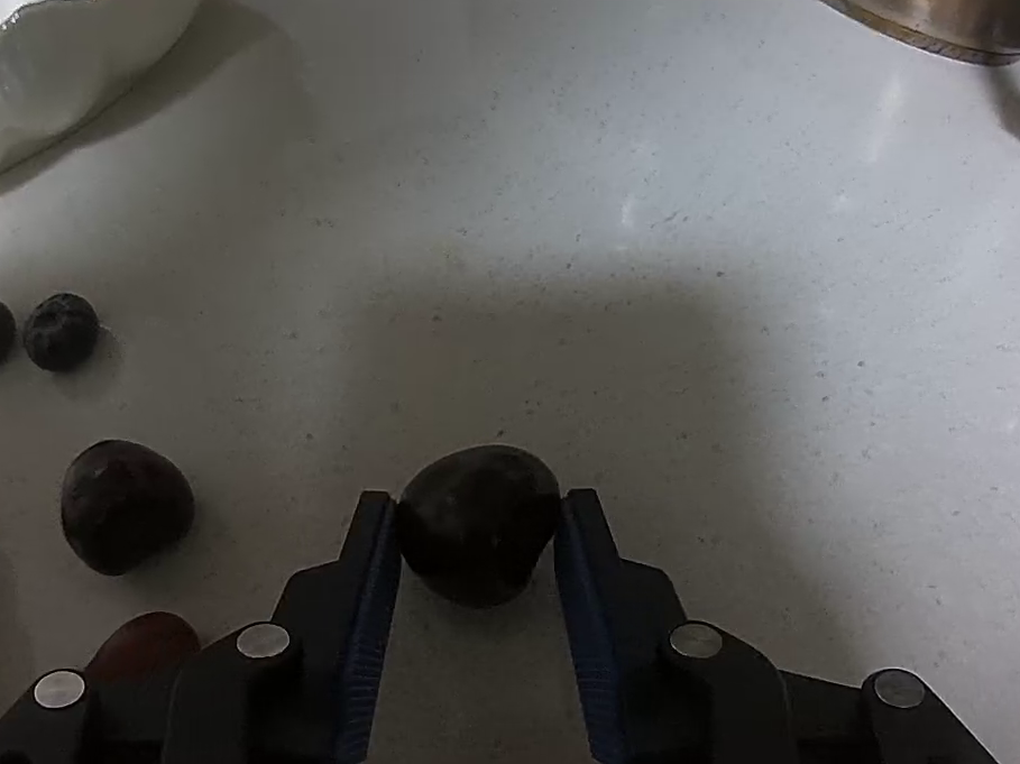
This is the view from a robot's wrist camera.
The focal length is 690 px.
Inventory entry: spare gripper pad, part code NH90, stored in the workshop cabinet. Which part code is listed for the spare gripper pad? The part code listed for the spare gripper pad is NH90.
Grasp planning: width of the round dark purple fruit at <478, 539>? 1.0 inches
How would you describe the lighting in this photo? Dim, with soft shadows
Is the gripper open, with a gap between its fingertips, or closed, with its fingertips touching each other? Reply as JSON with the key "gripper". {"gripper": "open"}
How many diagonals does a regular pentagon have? A regular pentagon has five diagonals.
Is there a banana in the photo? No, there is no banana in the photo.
